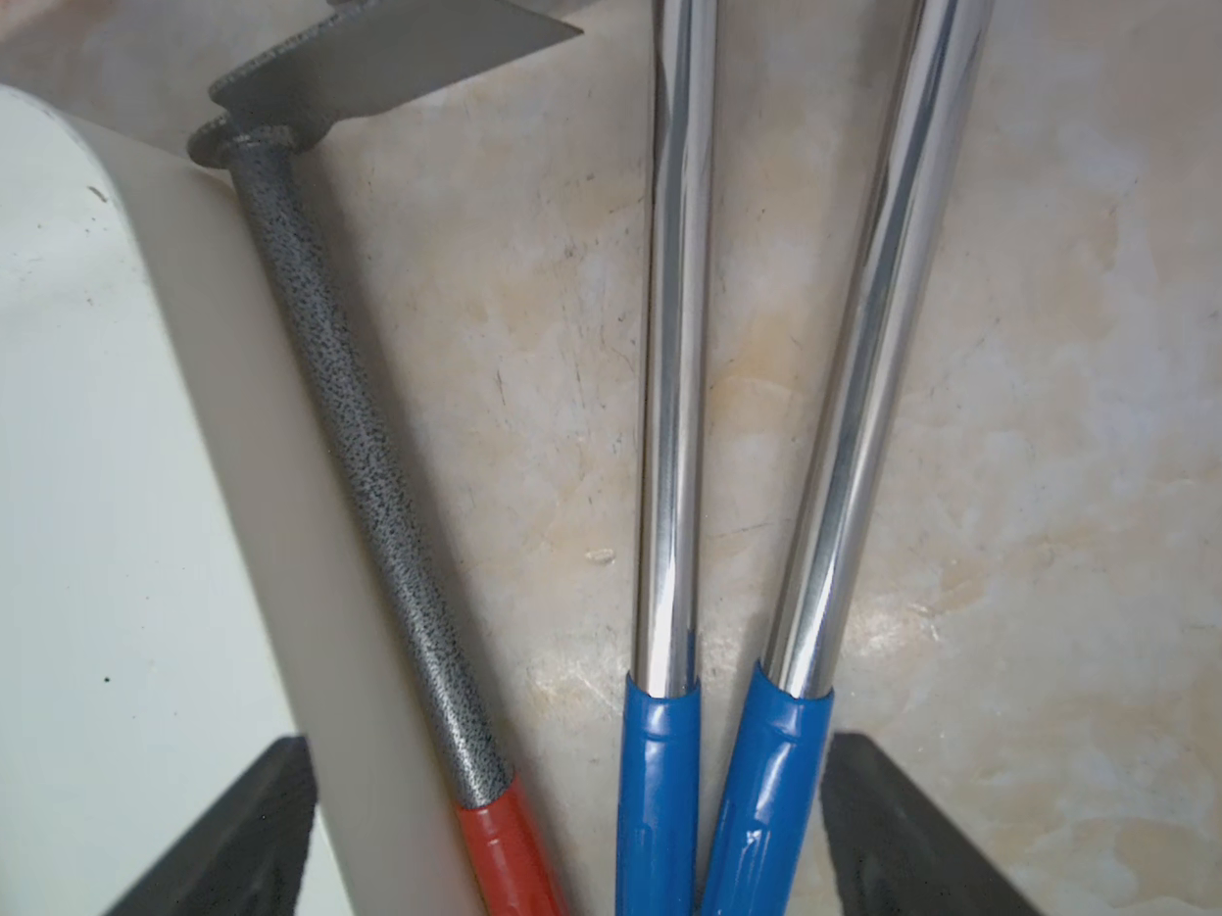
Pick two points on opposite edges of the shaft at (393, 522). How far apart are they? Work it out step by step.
True size ~ 22.7 cm
Edges: (250, 134), (496, 799)
Apparent size = sqrt((496 - 250)**2 + (799 - 134)**2) = 709 px
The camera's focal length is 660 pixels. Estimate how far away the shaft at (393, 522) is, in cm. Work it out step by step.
Depth = focal length * true size / apparent size = 660 * 22.7 / 709 = 21.1 cm
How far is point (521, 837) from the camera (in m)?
0.235
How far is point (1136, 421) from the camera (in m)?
0.196
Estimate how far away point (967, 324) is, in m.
0.203
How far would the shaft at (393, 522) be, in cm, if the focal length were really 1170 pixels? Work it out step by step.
Depth = focal length * true size / apparent size = 1170 * 22.7 / 709 = 37.5 cm
